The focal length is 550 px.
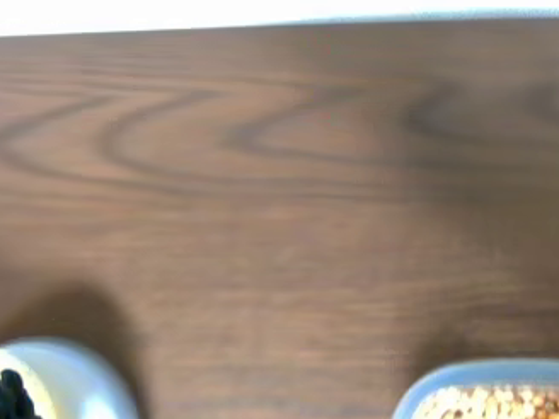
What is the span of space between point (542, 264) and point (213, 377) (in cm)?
24.1

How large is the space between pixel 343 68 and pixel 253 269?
0.591 ft

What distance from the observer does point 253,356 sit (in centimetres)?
38.0

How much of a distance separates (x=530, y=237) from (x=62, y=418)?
0.33 meters

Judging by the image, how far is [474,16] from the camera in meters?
0.46

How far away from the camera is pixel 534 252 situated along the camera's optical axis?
1.262 ft

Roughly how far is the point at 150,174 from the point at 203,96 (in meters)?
0.08

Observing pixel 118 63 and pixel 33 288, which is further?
pixel 118 63

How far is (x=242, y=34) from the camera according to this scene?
469mm

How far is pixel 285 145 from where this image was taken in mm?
431

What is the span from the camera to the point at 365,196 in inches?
16.17

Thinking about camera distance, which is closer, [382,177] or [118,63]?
[382,177]

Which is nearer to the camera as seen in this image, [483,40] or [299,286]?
[299,286]

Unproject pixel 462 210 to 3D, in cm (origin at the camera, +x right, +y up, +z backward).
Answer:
(13.4, -0.1, -40.1)

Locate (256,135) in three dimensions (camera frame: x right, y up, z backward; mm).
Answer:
(-17, 58, -436)

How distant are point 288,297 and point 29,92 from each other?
0.917 ft

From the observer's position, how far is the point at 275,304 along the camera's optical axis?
390 millimetres

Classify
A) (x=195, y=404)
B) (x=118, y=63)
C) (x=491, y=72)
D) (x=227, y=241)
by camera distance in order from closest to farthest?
1. (x=195, y=404)
2. (x=227, y=241)
3. (x=491, y=72)
4. (x=118, y=63)

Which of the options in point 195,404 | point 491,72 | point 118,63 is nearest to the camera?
point 195,404

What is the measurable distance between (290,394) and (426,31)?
0.31 metres

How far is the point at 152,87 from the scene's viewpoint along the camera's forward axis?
0.46m

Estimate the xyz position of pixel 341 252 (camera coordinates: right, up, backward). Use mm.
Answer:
(45, -31, -397)

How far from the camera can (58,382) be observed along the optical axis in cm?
34.6
